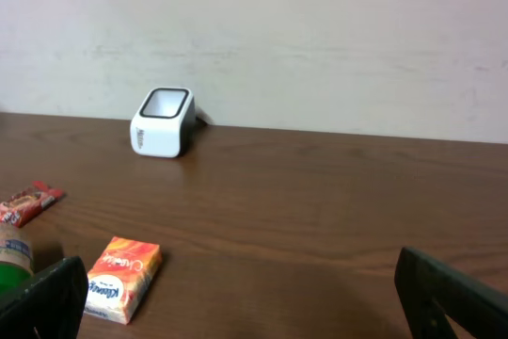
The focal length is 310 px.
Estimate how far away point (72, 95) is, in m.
0.675
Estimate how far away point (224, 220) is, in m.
0.377
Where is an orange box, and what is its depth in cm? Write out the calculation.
Location: (122, 271)
Edges: (94, 265), (146, 291)
Span in pixels = sqrt((146 - 94)**2 + (291 - 265)**2) = 58 px
Physical span ~ 5.2 cm
Distance = focal length * physical span / span in pixels = 310 * 5.2 / 58 = 27.8 cm
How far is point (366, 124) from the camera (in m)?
0.574
